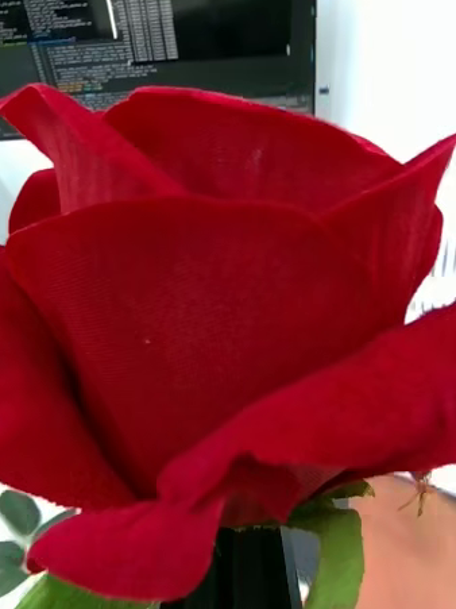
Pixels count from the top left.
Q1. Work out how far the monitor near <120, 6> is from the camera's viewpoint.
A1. ~1.41 meters

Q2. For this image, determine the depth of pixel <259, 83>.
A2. ~1.57 meters

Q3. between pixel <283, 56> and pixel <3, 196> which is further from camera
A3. pixel <3, 196>

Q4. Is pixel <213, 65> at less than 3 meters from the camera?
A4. yes

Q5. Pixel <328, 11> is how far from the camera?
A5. ~1.52 meters

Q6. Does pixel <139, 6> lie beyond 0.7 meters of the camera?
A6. yes

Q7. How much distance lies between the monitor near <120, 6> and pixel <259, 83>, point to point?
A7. ~0.46 meters

